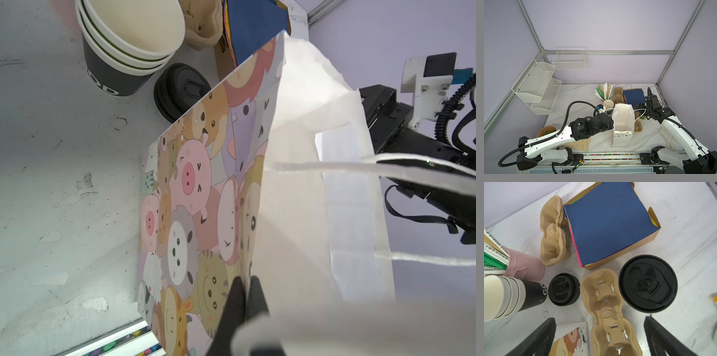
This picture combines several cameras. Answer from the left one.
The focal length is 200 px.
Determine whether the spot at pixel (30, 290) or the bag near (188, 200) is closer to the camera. The bag near (188, 200) is closer.
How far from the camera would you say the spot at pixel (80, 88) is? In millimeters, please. 274 mm or so.
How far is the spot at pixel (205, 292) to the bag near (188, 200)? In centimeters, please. Somewhere around 6.6 cm.
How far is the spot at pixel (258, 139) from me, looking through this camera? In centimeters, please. Somewhere near 9.6 cm.
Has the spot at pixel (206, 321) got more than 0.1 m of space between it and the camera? yes
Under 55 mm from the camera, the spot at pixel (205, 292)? no
